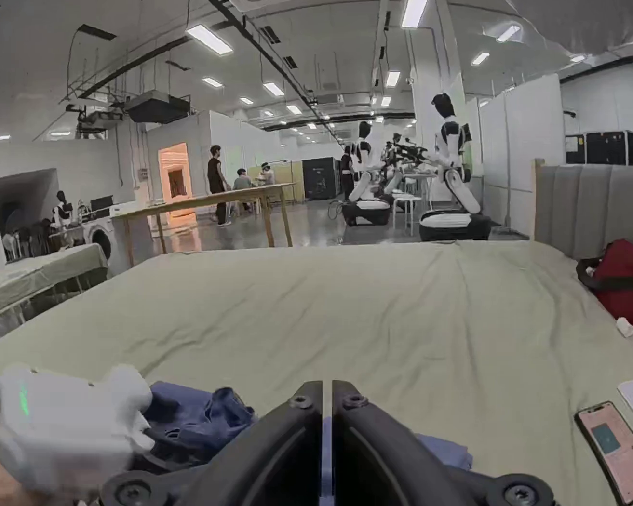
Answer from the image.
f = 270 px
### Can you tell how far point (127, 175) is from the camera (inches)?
Roughly 257.3 inches from the viewpoint.

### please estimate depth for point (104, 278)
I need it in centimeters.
Approximately 181.7 centimeters.

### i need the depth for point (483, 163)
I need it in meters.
3.360 meters, roughly.

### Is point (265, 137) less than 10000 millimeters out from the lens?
yes

